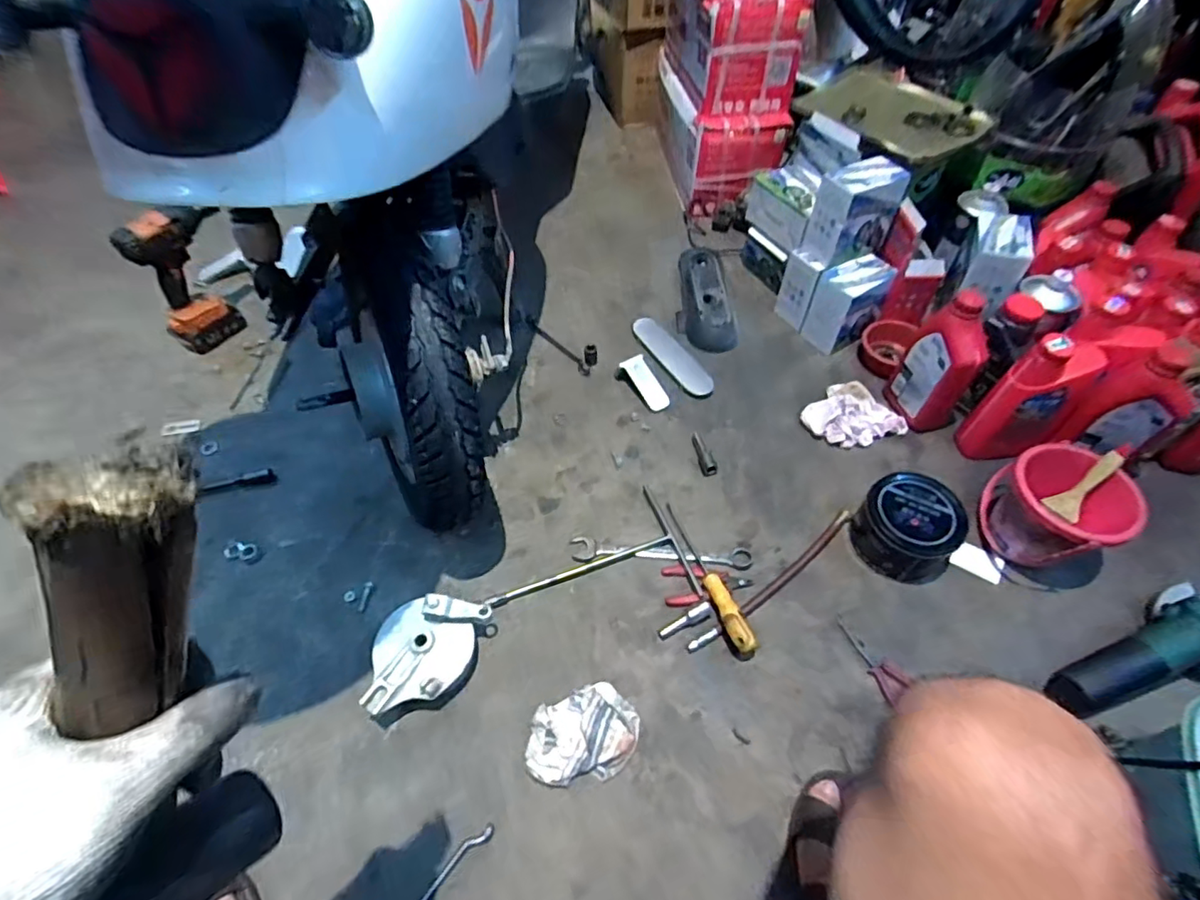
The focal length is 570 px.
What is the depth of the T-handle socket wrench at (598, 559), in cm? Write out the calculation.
Edge pixels: (484, 607), (648, 489)
Actual size across the view ≈ 29.2 cm
Apparent size = √((648 - 484)² + (607 - 489)²) = 202 px
Depth = focal length × actual size / apparent size = 570 × 29.2 / 202 = 82.4 cm
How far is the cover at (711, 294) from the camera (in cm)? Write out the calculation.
Edge pixels: (692, 247), (716, 353)
Actual size across the view ≈ 22.6 cm
Apparent size = √((716 - 692)² + (353 - 247)²) = 109 px
Depth = focal length × actual size / apparent size = 570 × 22.6 / 109 = 118.2 cm
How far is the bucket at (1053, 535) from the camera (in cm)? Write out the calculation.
Edge pixels: (977, 506), (1148, 506)
Actual size across the view ≈ 23.9 cm
Apparent size = 1148 - 977 = 171 px
Depth = focal length × actual size / apparent size = 570 × 23.9 / 171 = 79.7 cm
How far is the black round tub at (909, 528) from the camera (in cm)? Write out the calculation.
Edge pixels: (937, 479), (878, 574)
Actual size across the view ≈ 15.8 cm
Apparent size = √((937 - 878)² + (574 - 479)²) = 112 px
Depth = focal length × actual size / apparent size = 570 × 15.8 / 112 = 80.4 cm
